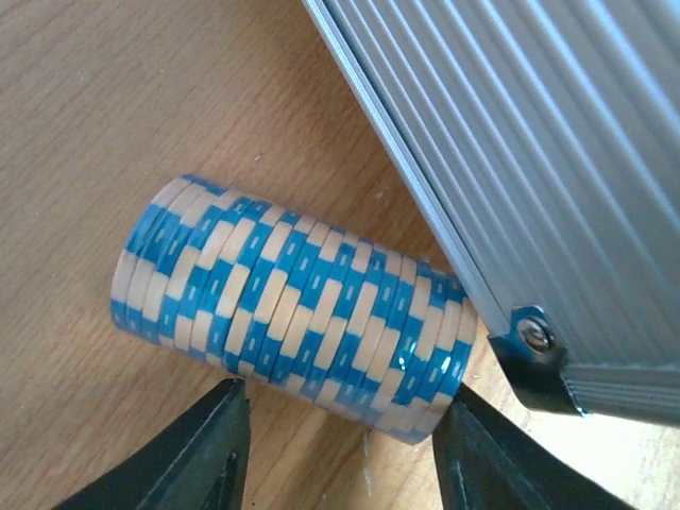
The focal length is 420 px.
Need the closer of the surface at <393, 469> and the surface at <175, 428> to the camera. Reply in plain English. Closer: the surface at <175, 428>
Check whether the distance from the camera to the surface at <292, 218> exceeds 9 in. No.
If I'm looking through this camera, how far away is the surface at <459, 349>? Reply in plain English. Looks like 3.3 in.
So how far away from us is the surface at <164, 204> in this picture? Reply in plain English. Roughly 3.6 in.
i need the depth for the surface at <27, 283>
Reply in plain English. It's about 4.4 in away.
The surface at <69, 423> is how far from the camera? Reply in plain English. I'd say 4.1 in.
distance the surface at <164, 204> and the surface at <175, 428>
Reply in plain English. Looks like 1.9 in.
